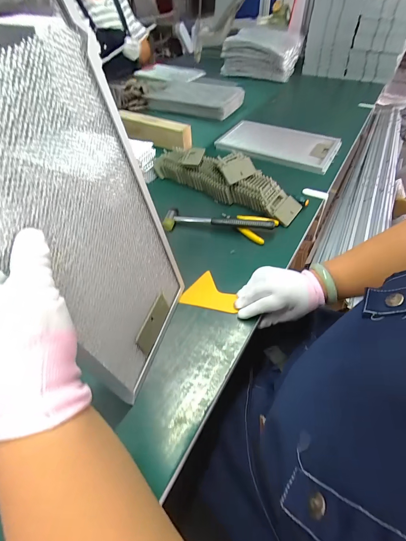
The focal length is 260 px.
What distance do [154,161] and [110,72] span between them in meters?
1.31

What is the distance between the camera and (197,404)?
342 mm

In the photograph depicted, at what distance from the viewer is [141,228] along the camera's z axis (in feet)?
1.13

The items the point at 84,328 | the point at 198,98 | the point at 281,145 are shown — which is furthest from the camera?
the point at 198,98

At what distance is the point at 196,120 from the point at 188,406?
3.227 ft

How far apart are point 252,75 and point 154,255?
1272 mm

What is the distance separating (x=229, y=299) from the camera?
0.45 m

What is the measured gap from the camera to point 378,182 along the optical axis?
2.735 feet

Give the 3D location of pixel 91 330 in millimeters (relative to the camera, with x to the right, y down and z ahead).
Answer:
(-114, 63, 273)

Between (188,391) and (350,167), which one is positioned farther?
(350,167)

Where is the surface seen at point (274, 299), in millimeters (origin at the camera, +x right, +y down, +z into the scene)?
(109, 45, 396)

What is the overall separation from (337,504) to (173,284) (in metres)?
0.33

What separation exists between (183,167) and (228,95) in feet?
1.61

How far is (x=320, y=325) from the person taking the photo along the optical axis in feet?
1.39

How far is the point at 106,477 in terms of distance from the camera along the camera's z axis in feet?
0.60

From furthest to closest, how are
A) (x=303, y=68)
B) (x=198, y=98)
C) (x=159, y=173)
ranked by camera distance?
(x=303, y=68) → (x=198, y=98) → (x=159, y=173)

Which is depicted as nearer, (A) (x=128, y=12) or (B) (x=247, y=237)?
(B) (x=247, y=237)

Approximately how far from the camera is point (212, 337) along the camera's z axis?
1.334 ft

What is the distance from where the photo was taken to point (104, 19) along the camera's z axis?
4.859 feet

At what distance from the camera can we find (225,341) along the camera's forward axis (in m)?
0.40

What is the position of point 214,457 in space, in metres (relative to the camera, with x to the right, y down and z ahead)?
(0.017, 0.283, 0.384)

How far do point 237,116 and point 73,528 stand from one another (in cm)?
117.8

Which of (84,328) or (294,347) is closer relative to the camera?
(84,328)
